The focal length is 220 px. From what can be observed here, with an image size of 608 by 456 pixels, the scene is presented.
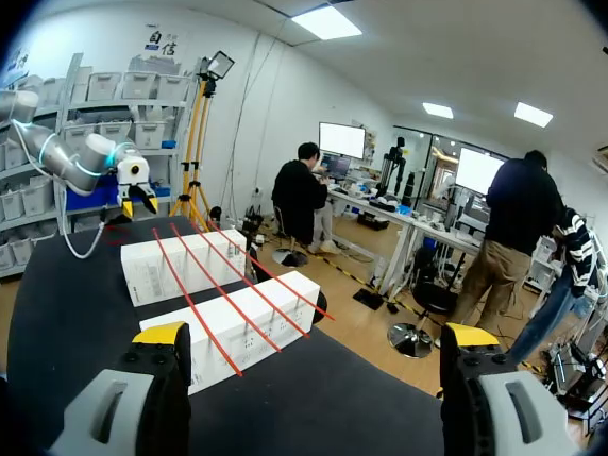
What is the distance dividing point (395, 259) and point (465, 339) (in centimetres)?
184.7

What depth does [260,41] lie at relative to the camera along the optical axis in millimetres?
2133

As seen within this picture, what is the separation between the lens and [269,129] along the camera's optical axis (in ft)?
9.241

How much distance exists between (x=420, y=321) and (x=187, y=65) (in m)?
3.172

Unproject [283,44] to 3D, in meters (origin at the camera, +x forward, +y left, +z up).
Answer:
(2.366, 0.334, 2.590)

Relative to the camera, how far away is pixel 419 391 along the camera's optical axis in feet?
0.885

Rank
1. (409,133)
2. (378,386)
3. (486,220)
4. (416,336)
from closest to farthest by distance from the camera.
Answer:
(378,386)
(416,336)
(486,220)
(409,133)

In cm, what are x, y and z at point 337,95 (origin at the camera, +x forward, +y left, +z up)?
(350.9, -57.4, 240.2)

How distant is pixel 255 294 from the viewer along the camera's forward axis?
1.034 feet

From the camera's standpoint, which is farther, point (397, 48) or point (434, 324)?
point (397, 48)

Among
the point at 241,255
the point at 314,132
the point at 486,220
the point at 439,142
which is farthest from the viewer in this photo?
the point at 439,142

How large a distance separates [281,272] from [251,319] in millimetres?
1815

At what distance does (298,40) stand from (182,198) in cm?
258.0

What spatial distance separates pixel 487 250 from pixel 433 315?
0.968 m

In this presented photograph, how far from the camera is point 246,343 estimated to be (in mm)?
273

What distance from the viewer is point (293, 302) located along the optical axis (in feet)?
1.055

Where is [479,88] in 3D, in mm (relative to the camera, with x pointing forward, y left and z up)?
(1887, -2362, 1932)

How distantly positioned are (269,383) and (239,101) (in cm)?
280.9

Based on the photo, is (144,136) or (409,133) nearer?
(144,136)

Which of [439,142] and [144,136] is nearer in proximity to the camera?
[144,136]

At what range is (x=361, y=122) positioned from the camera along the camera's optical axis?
14.226 feet

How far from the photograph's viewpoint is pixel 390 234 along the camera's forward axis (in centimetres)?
371.1

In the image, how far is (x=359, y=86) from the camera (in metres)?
3.800
